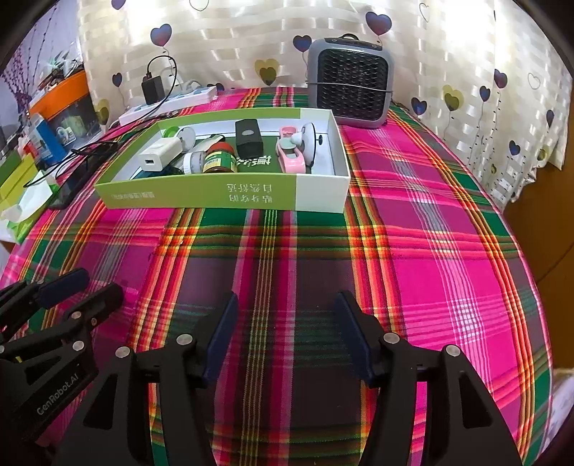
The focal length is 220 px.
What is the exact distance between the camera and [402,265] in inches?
5.45

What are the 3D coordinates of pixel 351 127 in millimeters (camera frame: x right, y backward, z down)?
(94, -277, -162)

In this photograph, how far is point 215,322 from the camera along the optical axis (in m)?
0.086

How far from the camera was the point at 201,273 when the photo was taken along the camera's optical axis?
138 mm

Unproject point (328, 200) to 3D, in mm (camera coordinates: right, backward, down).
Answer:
(32, -159, -30)

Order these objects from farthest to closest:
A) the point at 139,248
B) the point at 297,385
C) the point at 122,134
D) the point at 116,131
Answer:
the point at 116,131, the point at 122,134, the point at 139,248, the point at 297,385

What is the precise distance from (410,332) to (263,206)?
0.137 m

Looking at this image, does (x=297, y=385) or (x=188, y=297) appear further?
(x=188, y=297)

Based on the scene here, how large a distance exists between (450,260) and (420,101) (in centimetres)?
47.2

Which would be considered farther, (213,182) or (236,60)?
(236,60)

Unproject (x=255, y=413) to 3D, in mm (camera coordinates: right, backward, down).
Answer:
(-15, -86, 88)

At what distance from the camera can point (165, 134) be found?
219mm

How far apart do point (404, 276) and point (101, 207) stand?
0.303 meters

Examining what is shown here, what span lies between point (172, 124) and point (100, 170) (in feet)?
0.469

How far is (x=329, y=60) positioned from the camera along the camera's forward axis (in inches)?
8.12

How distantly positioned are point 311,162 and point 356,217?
0.219ft

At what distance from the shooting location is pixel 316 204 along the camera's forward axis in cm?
16.3

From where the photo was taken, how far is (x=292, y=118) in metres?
0.242

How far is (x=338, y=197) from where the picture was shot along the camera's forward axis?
156 mm

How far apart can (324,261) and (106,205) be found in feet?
0.737

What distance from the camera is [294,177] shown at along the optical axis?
0.144 m

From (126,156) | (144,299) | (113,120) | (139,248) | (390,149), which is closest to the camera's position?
(144,299)

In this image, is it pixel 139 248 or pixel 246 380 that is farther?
pixel 139 248
